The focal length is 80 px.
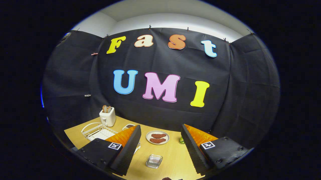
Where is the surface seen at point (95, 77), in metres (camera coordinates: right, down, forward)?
(-0.935, -0.247, 0.842)

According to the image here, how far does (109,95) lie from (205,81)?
1147 mm

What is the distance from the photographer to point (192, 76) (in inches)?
30.25

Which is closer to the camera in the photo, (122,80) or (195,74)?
(195,74)

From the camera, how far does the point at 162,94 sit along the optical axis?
81.6 cm

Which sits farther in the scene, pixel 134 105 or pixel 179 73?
pixel 134 105

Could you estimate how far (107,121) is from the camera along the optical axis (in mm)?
589

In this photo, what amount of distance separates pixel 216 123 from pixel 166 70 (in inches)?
36.20

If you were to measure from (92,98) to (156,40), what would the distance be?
1199 millimetres

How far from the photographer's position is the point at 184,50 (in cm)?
74.3

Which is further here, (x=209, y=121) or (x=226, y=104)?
(x=209, y=121)

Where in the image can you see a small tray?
(128, 126)

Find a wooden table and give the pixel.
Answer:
(173,155)

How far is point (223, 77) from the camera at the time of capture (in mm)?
730

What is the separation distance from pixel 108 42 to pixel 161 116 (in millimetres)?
1467

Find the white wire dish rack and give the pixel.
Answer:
(96, 131)

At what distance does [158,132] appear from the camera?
673 mm

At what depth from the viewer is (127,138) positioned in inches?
3.52

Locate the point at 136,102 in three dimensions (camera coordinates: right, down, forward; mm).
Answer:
(-288, 117, 857)

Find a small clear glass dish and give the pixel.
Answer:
(154, 161)

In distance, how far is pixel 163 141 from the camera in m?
0.548

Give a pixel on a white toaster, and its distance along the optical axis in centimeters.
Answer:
(107, 116), 58.5 centimeters

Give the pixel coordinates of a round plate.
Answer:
(157, 137)
